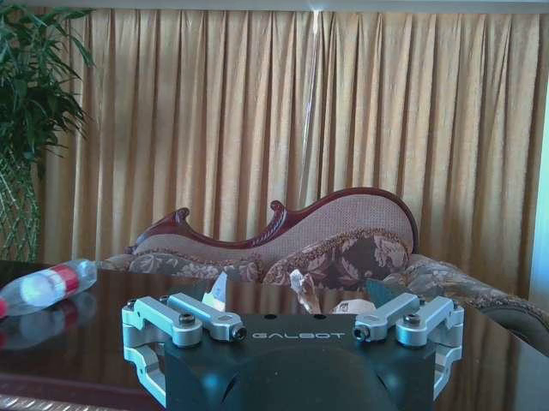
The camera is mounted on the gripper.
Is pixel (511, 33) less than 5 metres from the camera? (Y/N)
Y.
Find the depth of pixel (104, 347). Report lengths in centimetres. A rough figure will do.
It's about 45 centimetres away.
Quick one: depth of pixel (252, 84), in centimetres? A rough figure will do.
Pixel (252, 84) sits about 248 centimetres away.
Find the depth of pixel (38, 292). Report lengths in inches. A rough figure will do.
I'd say 21 inches.
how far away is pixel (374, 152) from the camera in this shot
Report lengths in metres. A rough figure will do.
It's 2.46 metres away.
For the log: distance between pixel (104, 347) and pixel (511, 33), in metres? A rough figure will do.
Around 3.06 metres, point to point.
